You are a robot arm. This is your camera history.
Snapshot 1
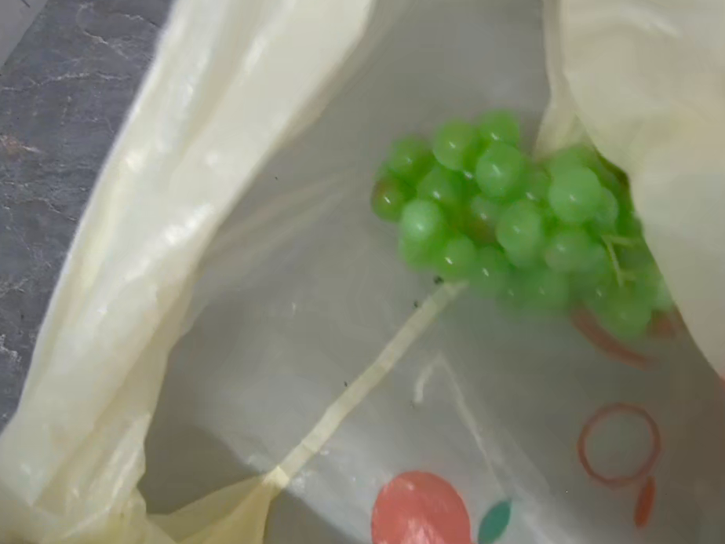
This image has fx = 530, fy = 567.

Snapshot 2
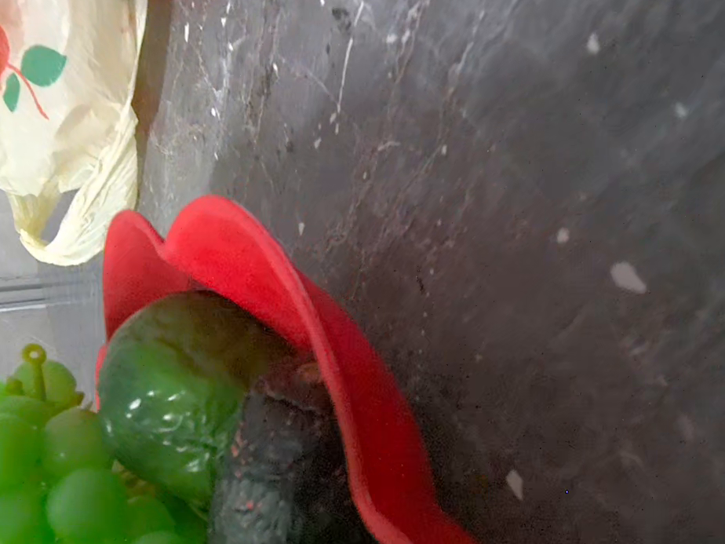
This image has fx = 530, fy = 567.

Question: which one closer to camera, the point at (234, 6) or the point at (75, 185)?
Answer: The point at (234, 6) sits closer.

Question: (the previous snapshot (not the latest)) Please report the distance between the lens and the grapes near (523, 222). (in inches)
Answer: It's 7.6 in away.

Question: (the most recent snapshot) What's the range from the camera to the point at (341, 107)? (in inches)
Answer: Roughly 6.2 in from the viewpoint.

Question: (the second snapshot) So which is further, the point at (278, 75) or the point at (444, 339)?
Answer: The farther one is the point at (278, 75).

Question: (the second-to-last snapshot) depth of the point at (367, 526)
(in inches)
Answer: 8.6 in.

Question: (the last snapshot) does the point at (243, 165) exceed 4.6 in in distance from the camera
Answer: yes

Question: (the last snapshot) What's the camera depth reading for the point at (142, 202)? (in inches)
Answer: I'd say 12.8 in.

